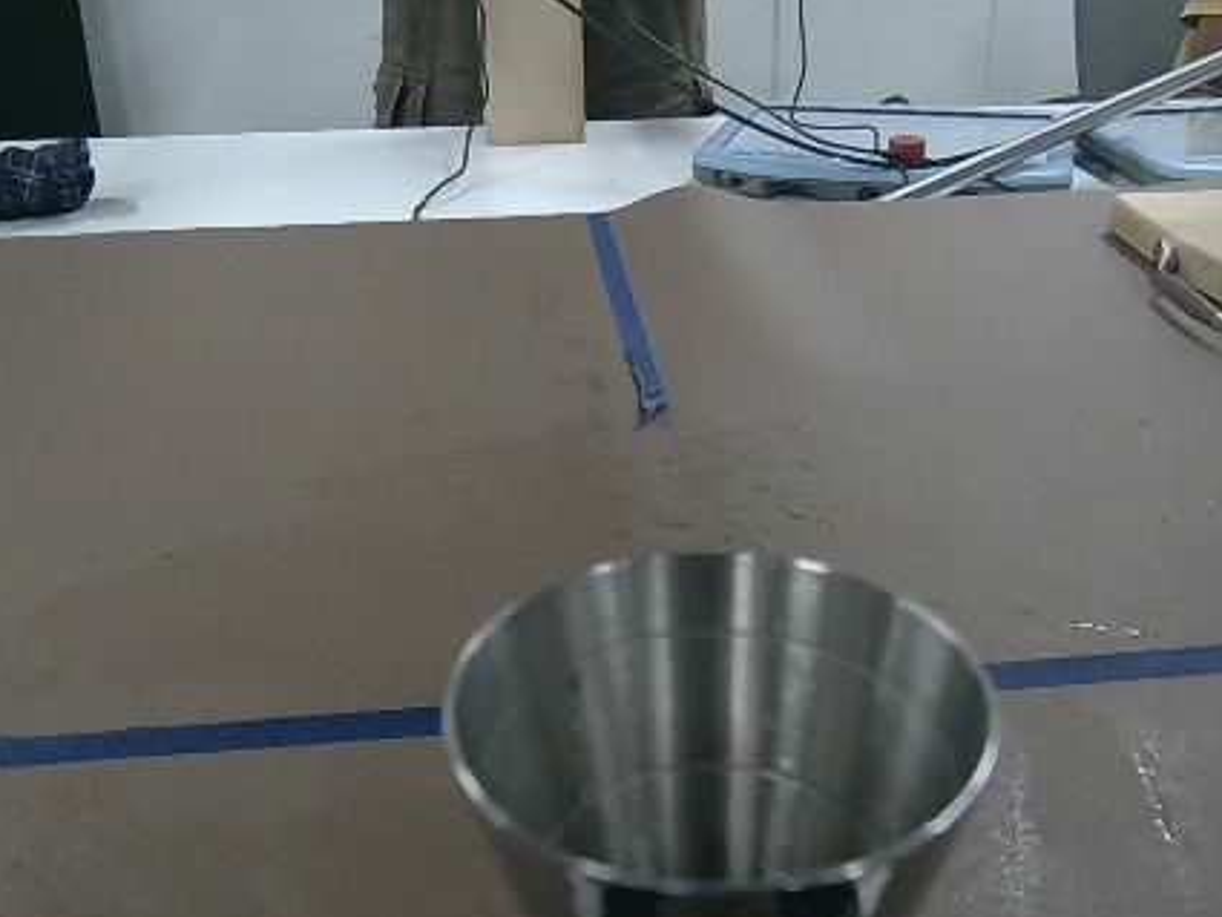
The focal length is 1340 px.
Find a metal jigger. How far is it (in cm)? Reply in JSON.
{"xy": [720, 754], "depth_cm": 18.2}
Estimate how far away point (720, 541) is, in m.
0.37
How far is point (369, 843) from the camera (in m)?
0.27
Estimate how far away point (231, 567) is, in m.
0.36
